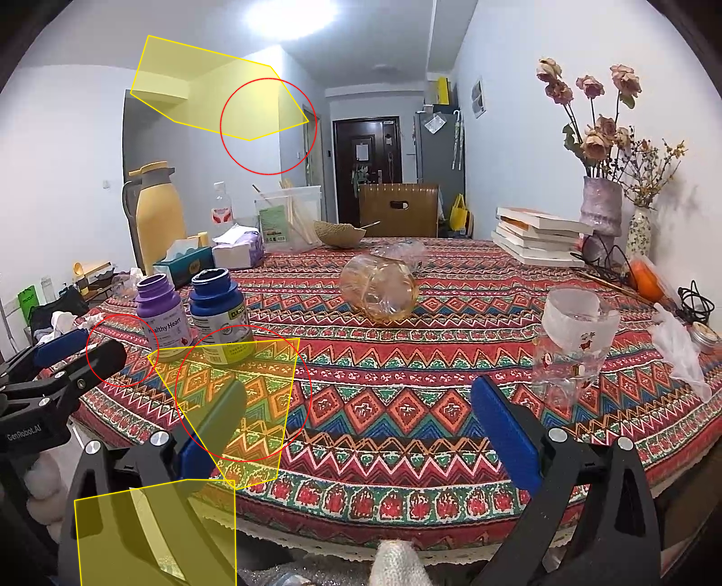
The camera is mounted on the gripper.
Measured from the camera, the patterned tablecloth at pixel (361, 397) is 0.2 m away.
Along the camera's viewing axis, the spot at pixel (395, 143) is 4.3 m out.
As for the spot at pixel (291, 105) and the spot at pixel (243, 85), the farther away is the spot at pixel (291, 105).
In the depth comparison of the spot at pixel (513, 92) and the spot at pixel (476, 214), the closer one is the spot at pixel (513, 92).
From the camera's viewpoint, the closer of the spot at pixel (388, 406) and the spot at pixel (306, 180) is the spot at pixel (388, 406).
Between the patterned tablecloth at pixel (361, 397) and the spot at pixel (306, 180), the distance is 3.7 m.
